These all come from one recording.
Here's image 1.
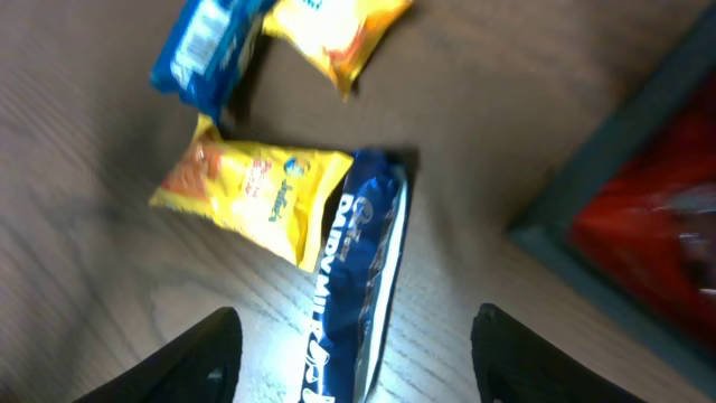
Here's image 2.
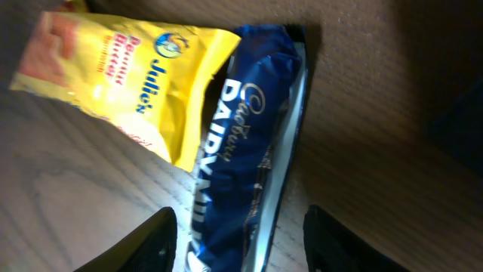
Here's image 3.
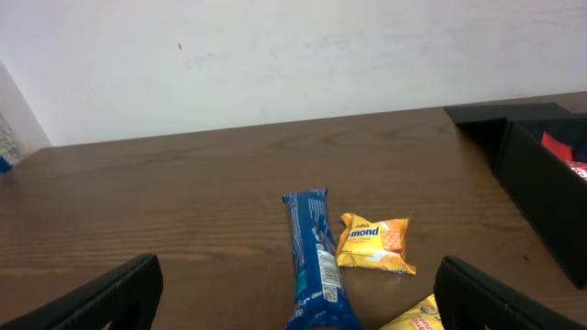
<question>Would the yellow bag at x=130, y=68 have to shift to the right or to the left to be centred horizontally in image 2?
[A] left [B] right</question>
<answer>B</answer>
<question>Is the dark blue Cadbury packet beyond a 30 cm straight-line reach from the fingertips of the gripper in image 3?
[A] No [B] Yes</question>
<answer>A</answer>
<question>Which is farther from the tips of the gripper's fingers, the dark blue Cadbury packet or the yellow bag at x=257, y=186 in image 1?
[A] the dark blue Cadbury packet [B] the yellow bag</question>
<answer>B</answer>
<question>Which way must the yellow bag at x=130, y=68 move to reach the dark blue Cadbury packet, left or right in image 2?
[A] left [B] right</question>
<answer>B</answer>
